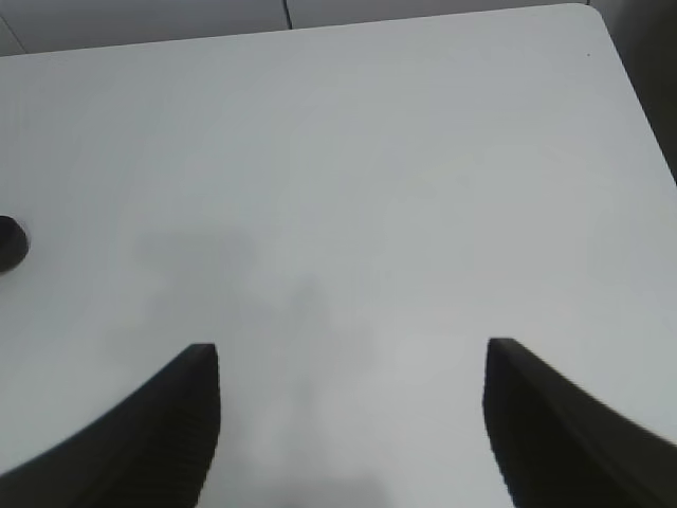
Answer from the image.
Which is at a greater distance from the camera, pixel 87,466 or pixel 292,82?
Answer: pixel 292,82
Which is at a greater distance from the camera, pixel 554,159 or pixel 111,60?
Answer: pixel 111,60
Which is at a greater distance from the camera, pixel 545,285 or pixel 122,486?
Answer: pixel 545,285
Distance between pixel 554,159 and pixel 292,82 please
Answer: 26.9 cm
